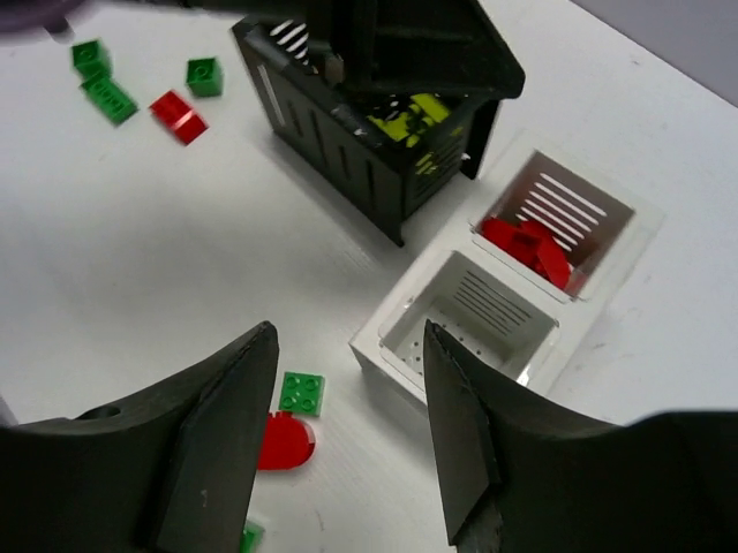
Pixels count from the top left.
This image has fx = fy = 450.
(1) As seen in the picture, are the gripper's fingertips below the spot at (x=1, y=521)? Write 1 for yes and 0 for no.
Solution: 0.
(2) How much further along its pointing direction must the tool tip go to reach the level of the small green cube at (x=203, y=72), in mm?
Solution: 396 mm.
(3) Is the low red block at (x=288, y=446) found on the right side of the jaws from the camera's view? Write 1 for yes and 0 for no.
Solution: 0
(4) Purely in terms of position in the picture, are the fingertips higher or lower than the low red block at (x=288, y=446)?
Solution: Higher.
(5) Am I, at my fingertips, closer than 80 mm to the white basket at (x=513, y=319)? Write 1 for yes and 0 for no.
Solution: 0
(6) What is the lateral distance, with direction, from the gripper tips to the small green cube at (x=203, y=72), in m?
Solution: Left 0.174 m.
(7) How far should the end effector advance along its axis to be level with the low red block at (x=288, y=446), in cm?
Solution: 3.9 cm.
